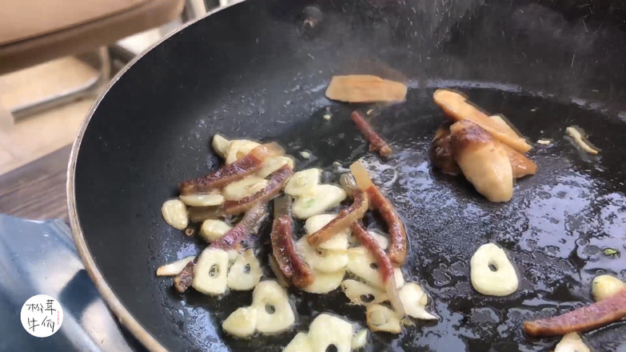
what is distance of the reddish-brown strip at (231, 170) to the camera
[centimetres] About 33.3 cm.
Please work out how wide the reddish-brown strip at (231, 170) is. [centimetres] Maybe 0.7 cm.
Report the depth value at the garlic slice at (272, 307). [centimetres] Maybe 29.1 cm.
